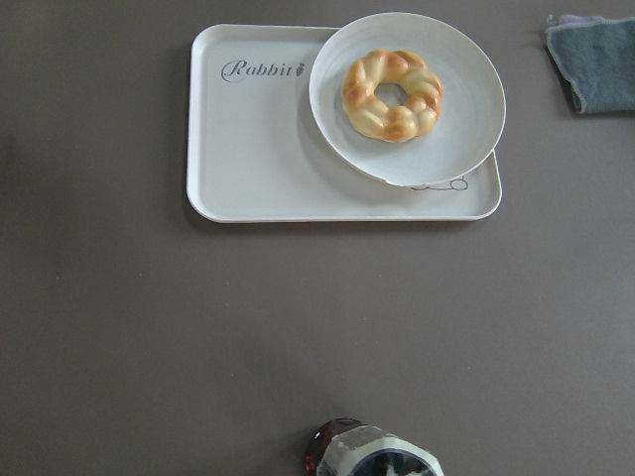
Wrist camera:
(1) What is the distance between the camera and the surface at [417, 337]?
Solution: About 0.396 meters.
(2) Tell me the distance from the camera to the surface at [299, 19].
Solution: About 0.474 meters.
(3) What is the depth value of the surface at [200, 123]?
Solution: About 0.434 meters.
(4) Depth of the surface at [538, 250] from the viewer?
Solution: About 0.428 meters.
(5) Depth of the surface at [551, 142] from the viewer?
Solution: About 0.464 meters.
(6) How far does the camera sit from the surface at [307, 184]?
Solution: About 0.426 meters.
